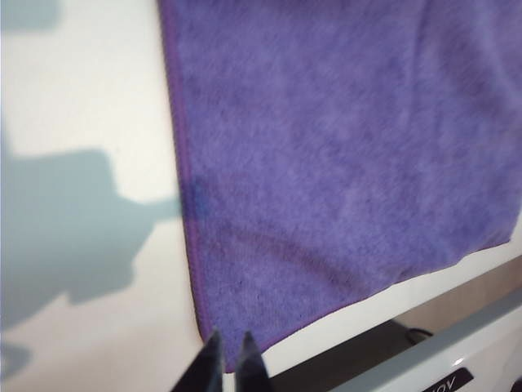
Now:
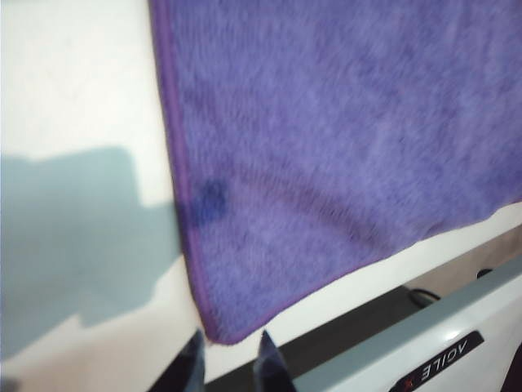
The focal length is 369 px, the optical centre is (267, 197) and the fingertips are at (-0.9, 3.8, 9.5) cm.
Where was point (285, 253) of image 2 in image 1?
[275, 295]
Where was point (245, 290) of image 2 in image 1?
[242, 326]
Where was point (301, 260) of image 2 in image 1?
[288, 301]
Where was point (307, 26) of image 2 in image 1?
[286, 125]
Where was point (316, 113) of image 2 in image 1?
[294, 185]
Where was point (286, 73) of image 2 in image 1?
[271, 159]
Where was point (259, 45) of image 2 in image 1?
[249, 143]
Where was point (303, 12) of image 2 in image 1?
[283, 116]
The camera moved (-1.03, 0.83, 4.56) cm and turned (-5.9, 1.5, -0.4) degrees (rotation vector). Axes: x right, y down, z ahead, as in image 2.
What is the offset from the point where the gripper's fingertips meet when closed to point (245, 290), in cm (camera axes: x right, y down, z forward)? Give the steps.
Same point in image 1: (242, 326)
Lens distortion: small, but there's too little parallax to triangulate reliably
Depth ~ 16.9 cm
Right of the camera = (x - centre x) * depth / focal length = (245 - 267) * 16.9 / 369 = -1.0 cm
Down from the camera = (y - centre y) * depth / focal length = (290 - 197) * 16.9 / 369 = 4.3 cm
Offset = (right, down, depth) - fingertips = (-1.0, 4.3, 16.9) - (-0.9, 3.8, 9.5) = (-0.1, 0.5, 7.4) cm
Between the fingers? no
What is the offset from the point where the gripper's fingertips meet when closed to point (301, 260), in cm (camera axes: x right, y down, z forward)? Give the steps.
Same point in image 1: (288, 301)
Lens distortion: small
Corrected for the turn = (288, 301) rotated by (5.9, -1.5, 0.4) degrees = (277, 261)
Disparity in x = 277 - 301 = -24 px
Pixels from centre = 277 - 267 = 10 px
Depth = (focal length * move right - pixels from centre * move ahead) / disparity = (369 * (-1.03) - 10 * 4.56) / (-24) = (-380.07 - 45.6) / (-24) = -425.67 / (-24) = 17.7 cm
Right of the camera = (x - centre x) * depth / focal length = (301 - 267) * 17.7 / 369 = 1.6 cm
Down from the camera = (y - centre y) * depth / focal length = (260 - 197) * 17.7 / 369 = 3.0 cm
Offset = (right, down, depth) - fingertips = (1.6, 3.0, 17.7) - (-0.9, 3.8, 9.5) = (2.5, -0.8, 8.2) cm
Between the fingers? no
